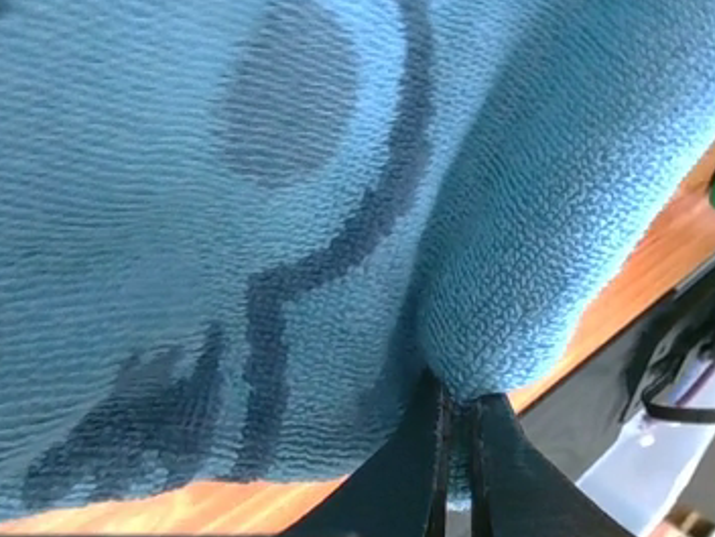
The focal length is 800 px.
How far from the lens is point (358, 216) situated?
0.429ft

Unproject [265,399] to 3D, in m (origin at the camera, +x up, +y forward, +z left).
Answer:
(-0.022, 0.135, 0.015)

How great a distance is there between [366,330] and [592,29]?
63 millimetres

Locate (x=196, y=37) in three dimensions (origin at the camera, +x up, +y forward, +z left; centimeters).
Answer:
(2.7, 9.8, 1.9)

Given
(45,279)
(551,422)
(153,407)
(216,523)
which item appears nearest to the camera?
(45,279)

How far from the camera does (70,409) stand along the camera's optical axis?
110 millimetres

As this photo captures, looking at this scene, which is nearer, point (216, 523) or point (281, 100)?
point (281, 100)

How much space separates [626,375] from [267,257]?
1.020 feet

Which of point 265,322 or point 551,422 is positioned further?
point 551,422

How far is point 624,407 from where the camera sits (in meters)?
0.409

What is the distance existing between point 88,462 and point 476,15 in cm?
8.7

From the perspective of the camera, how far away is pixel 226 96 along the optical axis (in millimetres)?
105

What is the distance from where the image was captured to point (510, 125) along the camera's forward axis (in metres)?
0.130

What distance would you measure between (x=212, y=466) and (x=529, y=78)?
0.082m

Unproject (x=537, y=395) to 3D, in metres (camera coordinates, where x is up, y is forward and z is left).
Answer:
(-0.051, 0.310, -0.072)

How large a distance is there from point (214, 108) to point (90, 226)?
2.1 centimetres

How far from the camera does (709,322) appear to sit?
1.360 feet

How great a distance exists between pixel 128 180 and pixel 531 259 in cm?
6.2

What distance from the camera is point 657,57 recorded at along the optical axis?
0.116m

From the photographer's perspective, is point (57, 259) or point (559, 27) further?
point (559, 27)

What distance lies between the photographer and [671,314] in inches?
14.96

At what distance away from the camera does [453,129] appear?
13.3 centimetres

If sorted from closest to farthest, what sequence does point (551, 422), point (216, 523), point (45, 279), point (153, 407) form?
point (45, 279)
point (153, 407)
point (216, 523)
point (551, 422)
